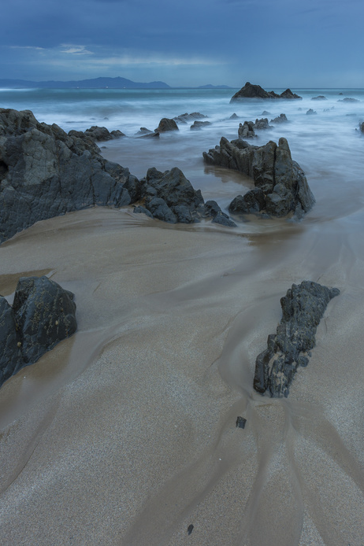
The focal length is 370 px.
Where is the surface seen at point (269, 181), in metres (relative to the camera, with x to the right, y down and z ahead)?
(1.47, -1.55, 5.91)

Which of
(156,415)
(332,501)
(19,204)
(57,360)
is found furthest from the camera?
(19,204)

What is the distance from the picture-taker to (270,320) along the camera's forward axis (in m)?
2.98

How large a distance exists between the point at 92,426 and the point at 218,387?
745mm

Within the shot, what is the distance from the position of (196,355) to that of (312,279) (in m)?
1.55

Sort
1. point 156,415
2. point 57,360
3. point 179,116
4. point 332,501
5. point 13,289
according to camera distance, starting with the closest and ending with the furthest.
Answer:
point 332,501
point 156,415
point 57,360
point 13,289
point 179,116

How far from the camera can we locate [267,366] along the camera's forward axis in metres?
2.39

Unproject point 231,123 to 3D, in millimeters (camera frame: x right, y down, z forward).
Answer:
(2856, -8673, 20218)

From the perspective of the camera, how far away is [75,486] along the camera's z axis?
6.42 feet

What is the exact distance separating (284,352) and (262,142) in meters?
12.8

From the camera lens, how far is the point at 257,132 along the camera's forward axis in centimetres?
1652

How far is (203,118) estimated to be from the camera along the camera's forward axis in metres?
23.8

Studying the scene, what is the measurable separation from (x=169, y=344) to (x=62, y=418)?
812 mm

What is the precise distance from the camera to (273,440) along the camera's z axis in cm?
204

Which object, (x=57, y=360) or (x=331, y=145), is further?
(x=331, y=145)

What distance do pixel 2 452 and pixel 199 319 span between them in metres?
1.50

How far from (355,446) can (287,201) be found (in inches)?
165

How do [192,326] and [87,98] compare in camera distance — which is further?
[87,98]

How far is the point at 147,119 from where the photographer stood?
2508cm

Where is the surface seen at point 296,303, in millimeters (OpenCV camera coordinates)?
(891, 218, 2850)

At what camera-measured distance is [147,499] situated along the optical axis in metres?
1.86

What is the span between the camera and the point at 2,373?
2.55 meters
